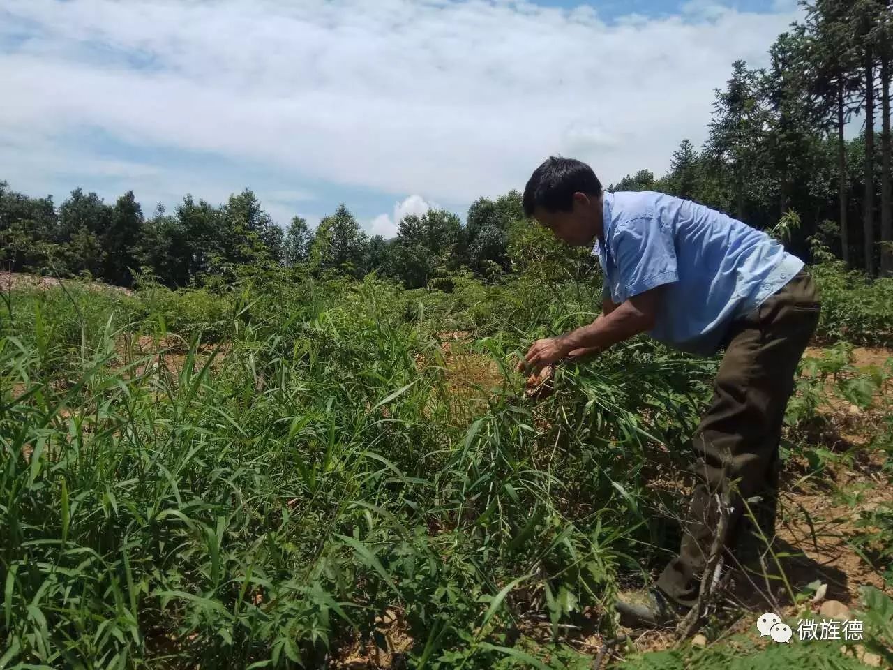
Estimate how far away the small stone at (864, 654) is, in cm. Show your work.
Opposite edges: (843, 645), (883, 666)
Actual size ≈ 11.3 cm
Apparent size = √((883 - 843)² + (666 - 645)²) = 45 px
Focal length ≈ 670 px
Distance = focal length · actual size / apparent size = 670 · 11.3 / 45 = 168.2 cm
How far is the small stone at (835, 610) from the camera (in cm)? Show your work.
Opposite edges: (819, 607), (851, 613)
Actual size ≈ 9.5 cm
Apparent size = √((851 - 819)² + (613 - 607)²) = 33 px
Distance = focal length · actual size / apparent size = 670 · 9.5 / 33 = 192.9 cm
